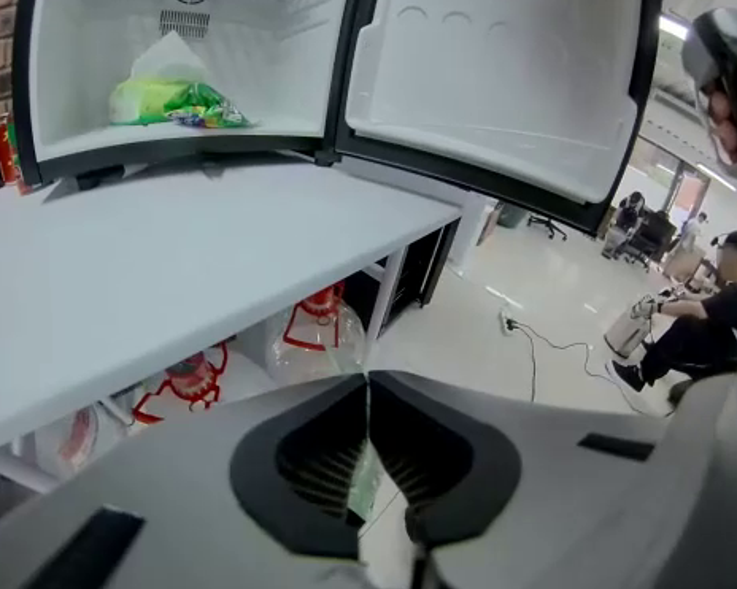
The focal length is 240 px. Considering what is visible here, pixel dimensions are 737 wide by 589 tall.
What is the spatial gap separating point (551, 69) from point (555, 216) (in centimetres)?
18.4

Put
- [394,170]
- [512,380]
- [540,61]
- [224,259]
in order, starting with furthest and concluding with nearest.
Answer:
1. [512,380]
2. [394,170]
3. [540,61]
4. [224,259]

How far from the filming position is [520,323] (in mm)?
1305

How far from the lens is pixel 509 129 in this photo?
0.746 ft

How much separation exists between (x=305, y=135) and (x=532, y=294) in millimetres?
1740

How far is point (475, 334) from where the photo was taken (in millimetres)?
1206

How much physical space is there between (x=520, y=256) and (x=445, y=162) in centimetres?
195.6

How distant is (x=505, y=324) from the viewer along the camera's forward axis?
1269mm

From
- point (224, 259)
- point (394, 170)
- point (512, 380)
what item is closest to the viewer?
point (224, 259)

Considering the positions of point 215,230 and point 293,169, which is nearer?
point 215,230

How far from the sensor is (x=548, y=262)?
1.846 metres

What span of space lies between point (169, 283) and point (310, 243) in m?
0.101

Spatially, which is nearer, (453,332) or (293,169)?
(293,169)

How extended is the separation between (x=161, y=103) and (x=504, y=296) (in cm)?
172.0

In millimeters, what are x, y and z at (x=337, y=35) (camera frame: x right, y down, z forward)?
(-44, -385, 233)

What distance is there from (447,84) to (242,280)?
0.327m

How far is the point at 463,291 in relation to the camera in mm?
1415

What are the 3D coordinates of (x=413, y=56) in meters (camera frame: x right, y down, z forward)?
(0.064, -0.308, 0.220)

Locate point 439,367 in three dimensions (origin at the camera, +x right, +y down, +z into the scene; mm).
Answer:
(309, 326, 1040)

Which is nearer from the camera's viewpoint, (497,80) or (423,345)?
(497,80)

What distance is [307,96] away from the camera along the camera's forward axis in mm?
317

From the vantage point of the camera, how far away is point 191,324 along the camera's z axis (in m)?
0.100

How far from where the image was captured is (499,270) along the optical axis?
5.333 feet
